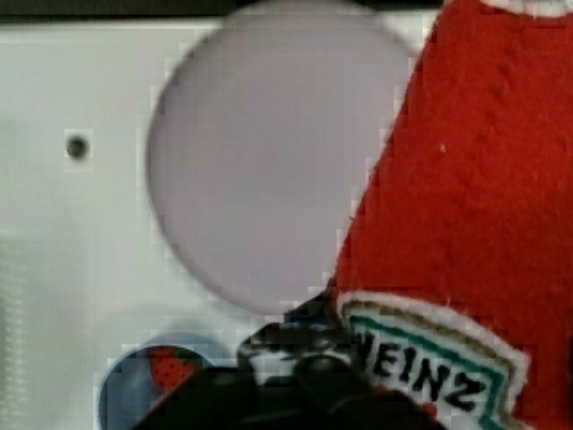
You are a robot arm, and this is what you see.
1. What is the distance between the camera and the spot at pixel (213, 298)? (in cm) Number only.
44.1
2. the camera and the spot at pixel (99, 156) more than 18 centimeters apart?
yes
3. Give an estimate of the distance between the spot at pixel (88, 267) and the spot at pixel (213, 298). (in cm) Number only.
10.1
